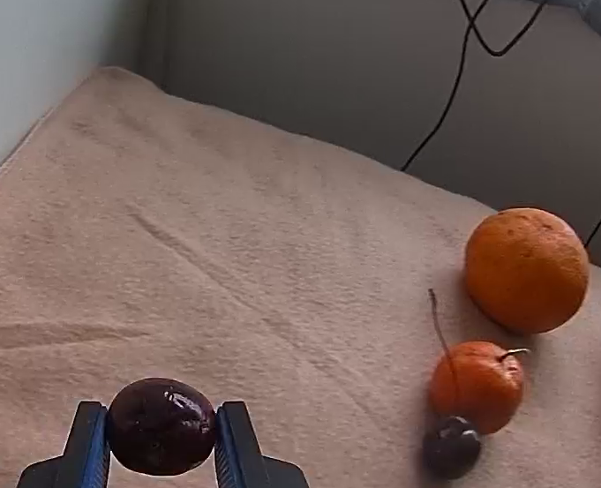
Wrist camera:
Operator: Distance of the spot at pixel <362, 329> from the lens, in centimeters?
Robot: 23.5
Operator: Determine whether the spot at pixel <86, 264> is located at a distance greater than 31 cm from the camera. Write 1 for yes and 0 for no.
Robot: 0
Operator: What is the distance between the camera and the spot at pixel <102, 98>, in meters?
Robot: 0.298
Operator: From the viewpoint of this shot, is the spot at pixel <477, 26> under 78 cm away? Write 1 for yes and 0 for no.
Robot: 1
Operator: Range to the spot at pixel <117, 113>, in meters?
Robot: 0.291
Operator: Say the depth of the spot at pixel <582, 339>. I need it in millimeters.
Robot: 309
